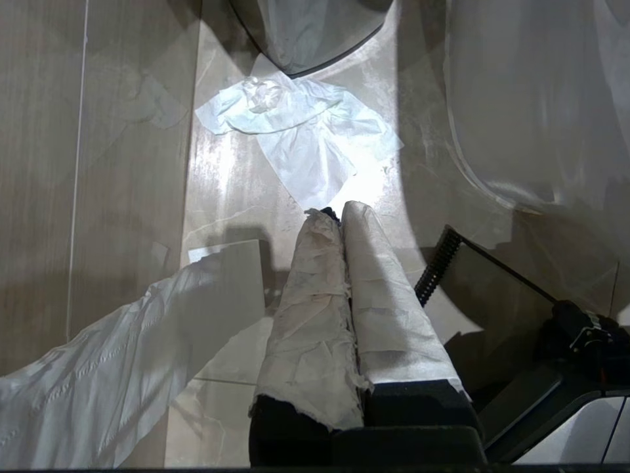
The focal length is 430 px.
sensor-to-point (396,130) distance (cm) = 60
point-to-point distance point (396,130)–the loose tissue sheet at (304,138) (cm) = 13
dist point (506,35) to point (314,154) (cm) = 26
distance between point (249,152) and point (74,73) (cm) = 30
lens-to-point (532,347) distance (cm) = 61
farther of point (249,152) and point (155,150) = point (249,152)
